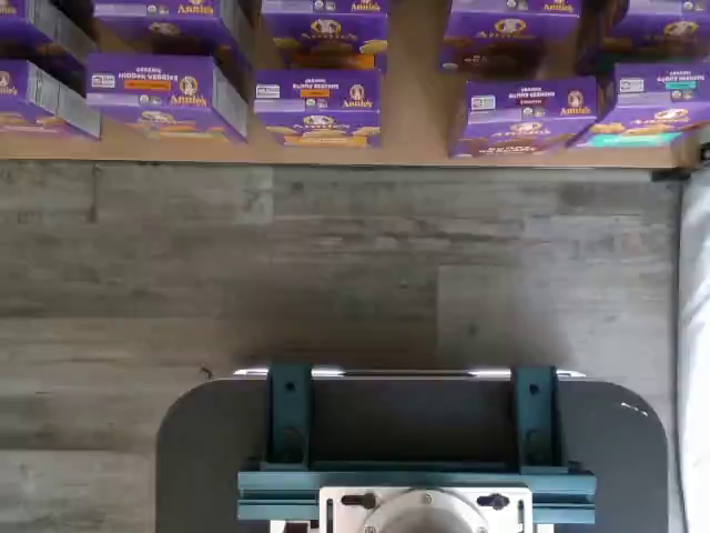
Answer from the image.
From the camera's viewpoint, the closer of pixel [454, 388] and pixel [204, 238] is pixel [454, 388].
The distance from pixel [204, 238] to pixel [156, 199] is 9 centimetres.
The difference in camera distance, pixel [156, 199] minus pixel [678, 77], is 32 centimetres.
A straight line from pixel [454, 388] to pixel [164, 264] would be 55 centimetres long.
From the viewpoint of this photo, pixel [429, 512] is 57 centimetres away.
From the viewpoint of this photo, pixel [164, 264] is 103 centimetres away.
Pixel [87, 311] sits 104 centimetres from the camera.
